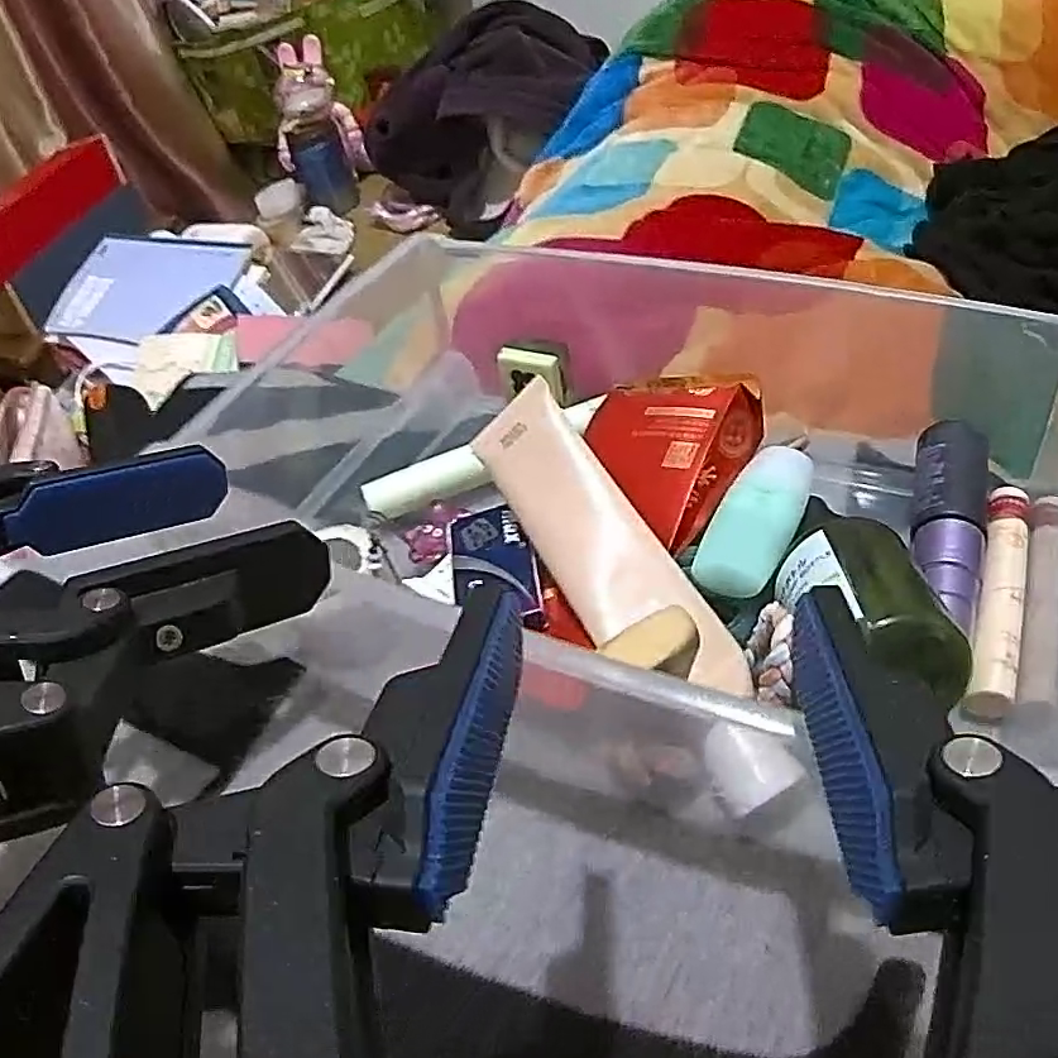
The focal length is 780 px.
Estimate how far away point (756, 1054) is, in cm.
13.4
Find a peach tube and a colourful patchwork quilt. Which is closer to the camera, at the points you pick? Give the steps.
Peach tube: at (577, 516), depth: about 22.2 cm
Colourful patchwork quilt: at (774, 123), depth: about 67.6 cm
Depths: 22.2 < 67.6
Answer: peach tube
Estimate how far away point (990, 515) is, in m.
0.240
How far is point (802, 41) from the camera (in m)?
0.714
